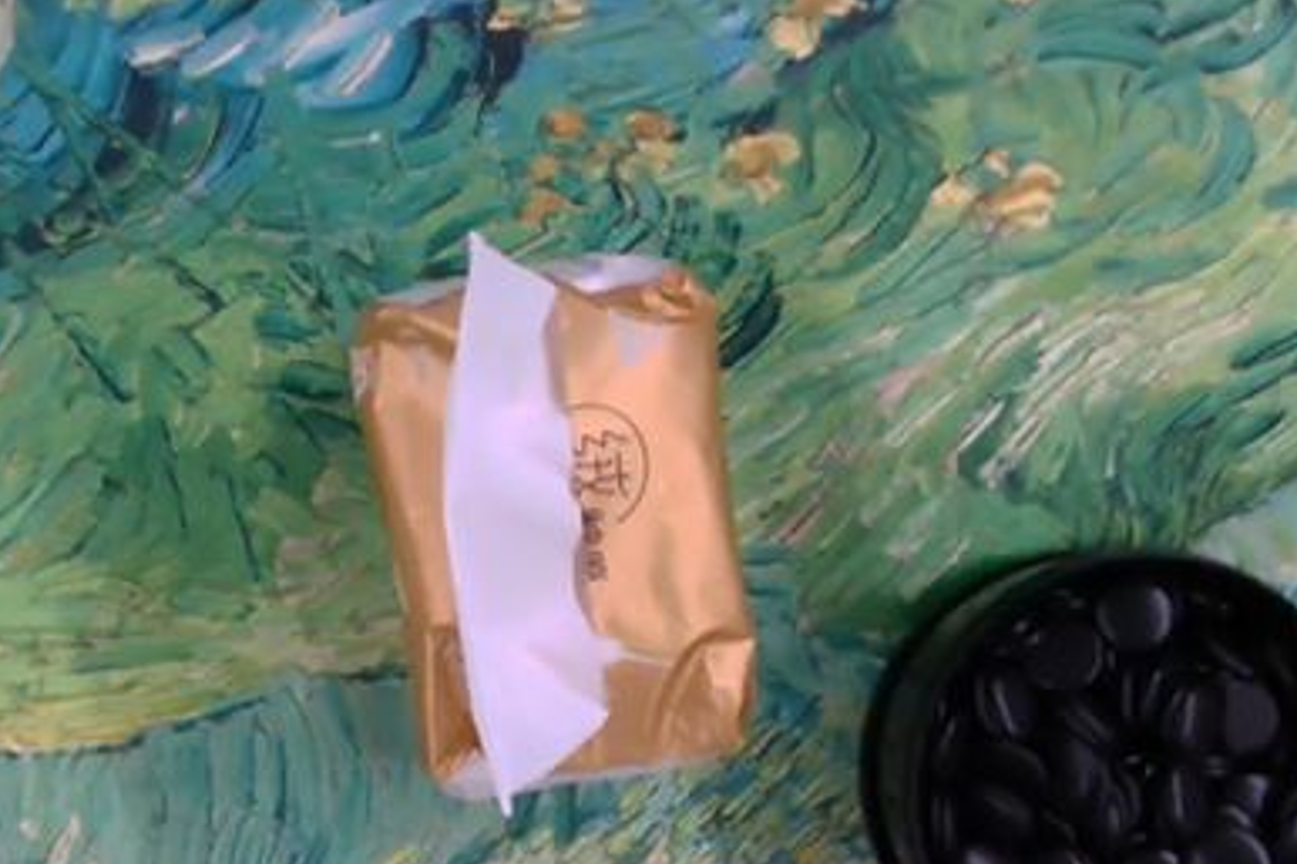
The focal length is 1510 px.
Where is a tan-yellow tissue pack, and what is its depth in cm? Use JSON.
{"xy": [666, 542], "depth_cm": 39.2}
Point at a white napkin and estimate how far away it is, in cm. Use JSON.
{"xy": [515, 542], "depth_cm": 35.8}
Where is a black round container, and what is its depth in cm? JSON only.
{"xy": [1120, 791], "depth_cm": 40.5}
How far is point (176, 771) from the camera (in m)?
0.443
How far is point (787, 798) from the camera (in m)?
0.450
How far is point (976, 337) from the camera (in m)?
0.449
